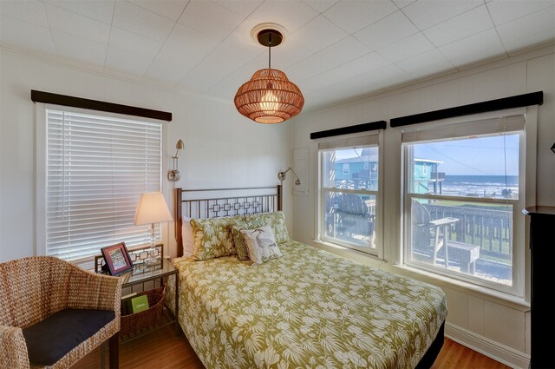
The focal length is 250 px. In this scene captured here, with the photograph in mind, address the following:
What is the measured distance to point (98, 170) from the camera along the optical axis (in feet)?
7.64

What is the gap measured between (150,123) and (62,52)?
33.6 inches

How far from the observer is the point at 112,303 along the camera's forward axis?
1.72 m

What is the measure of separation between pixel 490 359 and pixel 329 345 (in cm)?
180

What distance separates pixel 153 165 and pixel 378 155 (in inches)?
99.7

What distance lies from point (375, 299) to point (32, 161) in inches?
116

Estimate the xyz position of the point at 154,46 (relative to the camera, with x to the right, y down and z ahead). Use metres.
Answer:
(-0.94, -1.06, 1.89)

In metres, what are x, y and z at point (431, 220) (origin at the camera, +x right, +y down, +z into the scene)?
(1.58, 0.37, 2.52)

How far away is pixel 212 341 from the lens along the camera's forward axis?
1.64 metres

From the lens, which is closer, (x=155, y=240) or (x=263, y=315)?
(x=263, y=315)

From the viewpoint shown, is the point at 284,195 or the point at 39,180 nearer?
the point at 39,180

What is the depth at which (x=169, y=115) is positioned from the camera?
8.86ft

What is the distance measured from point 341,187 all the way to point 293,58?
185cm

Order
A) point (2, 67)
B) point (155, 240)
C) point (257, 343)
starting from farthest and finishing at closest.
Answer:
point (155, 240) > point (2, 67) > point (257, 343)

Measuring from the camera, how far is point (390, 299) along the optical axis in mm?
1778

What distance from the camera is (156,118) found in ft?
8.59

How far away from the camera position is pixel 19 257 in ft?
6.59

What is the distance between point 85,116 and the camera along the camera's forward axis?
2.28 metres

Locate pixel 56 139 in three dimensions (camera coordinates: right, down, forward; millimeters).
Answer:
(-1931, -395, 2146)

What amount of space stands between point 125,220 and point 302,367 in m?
2.18

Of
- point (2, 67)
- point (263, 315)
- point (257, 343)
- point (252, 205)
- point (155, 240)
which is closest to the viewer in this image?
point (257, 343)

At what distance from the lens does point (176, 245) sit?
9.18ft

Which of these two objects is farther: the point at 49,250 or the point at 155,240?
the point at 155,240
